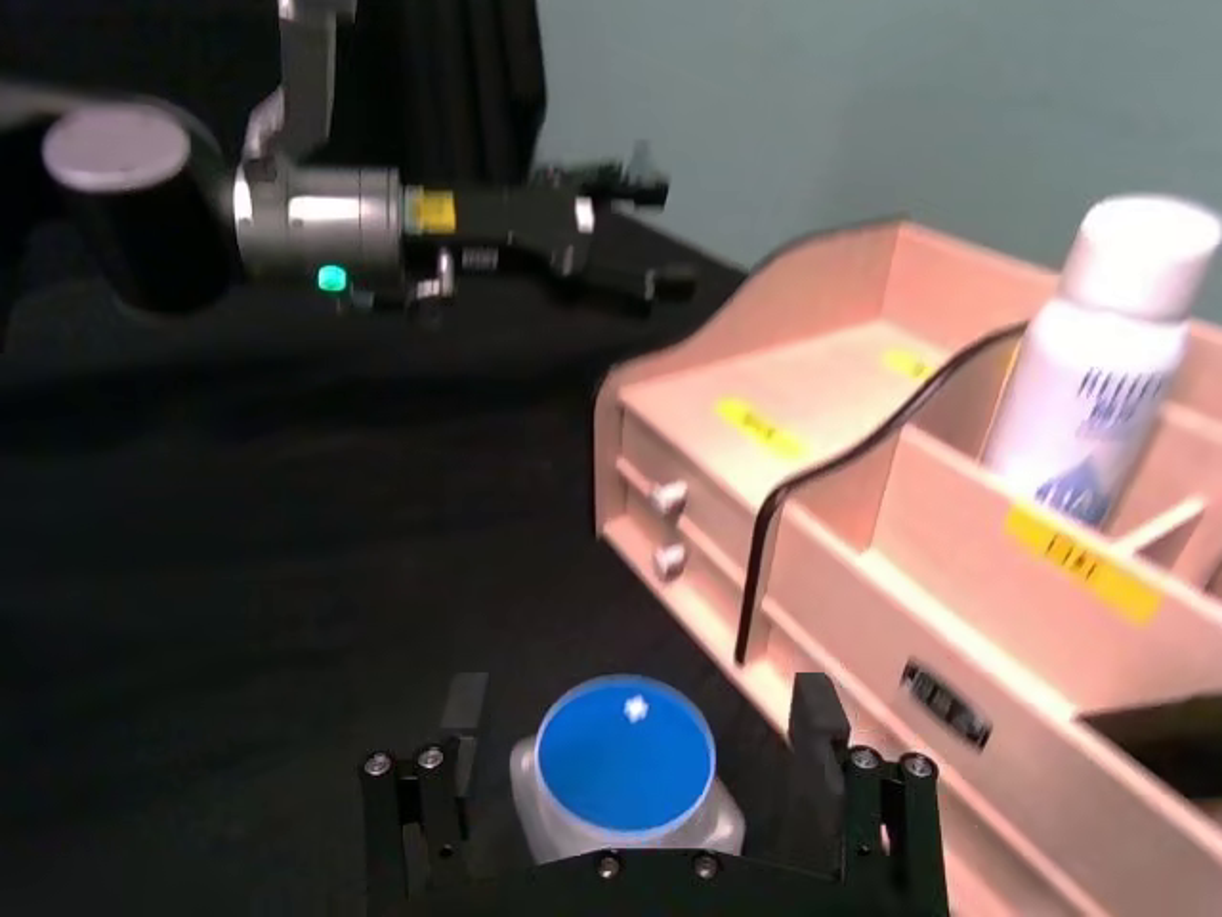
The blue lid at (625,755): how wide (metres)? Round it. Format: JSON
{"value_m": 0.05}
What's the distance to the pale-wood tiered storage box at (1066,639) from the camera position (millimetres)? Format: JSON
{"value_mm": 244}
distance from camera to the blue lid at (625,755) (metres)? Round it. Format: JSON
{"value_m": 0.22}
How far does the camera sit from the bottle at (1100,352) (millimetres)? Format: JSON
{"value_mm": 224}
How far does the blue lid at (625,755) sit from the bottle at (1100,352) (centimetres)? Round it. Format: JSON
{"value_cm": 19}
